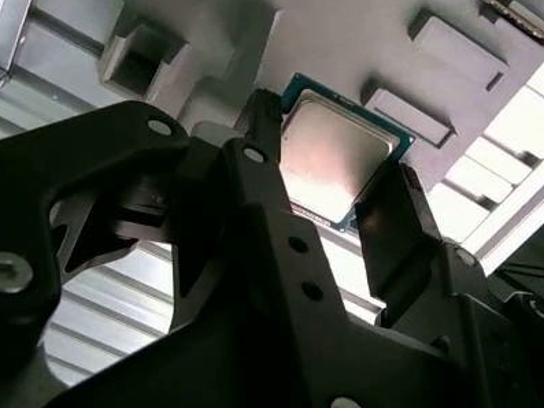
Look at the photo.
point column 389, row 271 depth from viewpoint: 5.3 inches
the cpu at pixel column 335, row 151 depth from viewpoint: 6.0 inches
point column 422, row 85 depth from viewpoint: 12.2 inches
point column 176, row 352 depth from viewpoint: 2.8 inches
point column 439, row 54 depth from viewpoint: 11.5 inches
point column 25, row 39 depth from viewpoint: 12.6 inches
